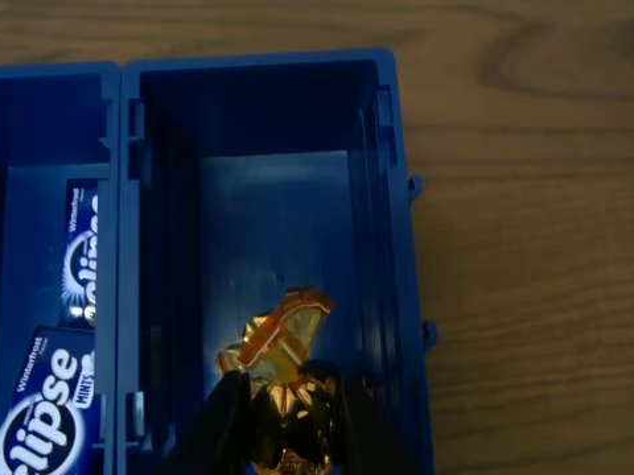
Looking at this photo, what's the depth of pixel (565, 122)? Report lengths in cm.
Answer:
25.3 cm.
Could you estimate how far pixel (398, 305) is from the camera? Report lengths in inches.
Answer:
5.6 in.
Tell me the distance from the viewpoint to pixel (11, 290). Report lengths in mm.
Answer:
212 mm.
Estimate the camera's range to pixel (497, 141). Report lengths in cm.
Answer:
24.8 cm.
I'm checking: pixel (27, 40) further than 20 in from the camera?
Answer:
No.
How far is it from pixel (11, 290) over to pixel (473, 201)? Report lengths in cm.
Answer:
24.6 cm.
